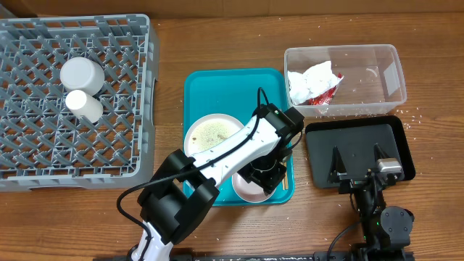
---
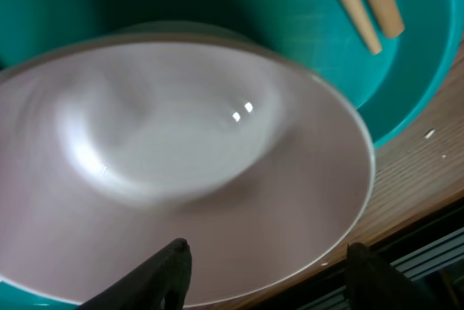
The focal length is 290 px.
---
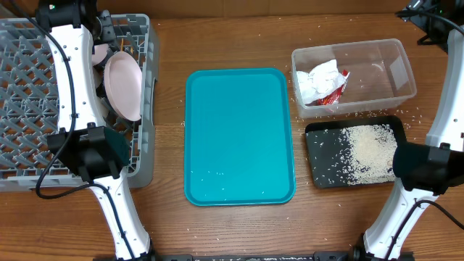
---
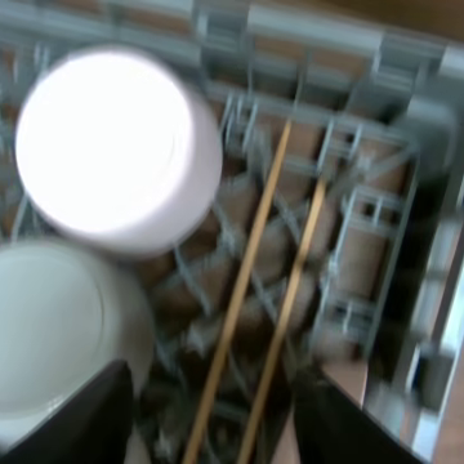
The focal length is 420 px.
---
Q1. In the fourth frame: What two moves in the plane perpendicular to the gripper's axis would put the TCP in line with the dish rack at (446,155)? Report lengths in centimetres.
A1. 13.2 cm right and 0.8 cm up, roughly.

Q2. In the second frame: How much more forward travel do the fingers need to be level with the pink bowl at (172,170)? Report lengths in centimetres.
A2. 3.8 cm or so.

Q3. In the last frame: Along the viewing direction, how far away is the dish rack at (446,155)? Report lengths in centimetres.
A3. About 23.7 cm from the camera.

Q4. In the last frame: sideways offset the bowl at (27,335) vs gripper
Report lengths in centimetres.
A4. Around 9.0 cm left.

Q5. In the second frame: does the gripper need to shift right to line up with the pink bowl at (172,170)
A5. No

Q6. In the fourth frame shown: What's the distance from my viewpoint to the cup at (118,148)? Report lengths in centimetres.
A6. I'd estimate 21.9 cm.

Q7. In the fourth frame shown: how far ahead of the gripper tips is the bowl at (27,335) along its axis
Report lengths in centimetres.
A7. Approx. 8.8 cm.

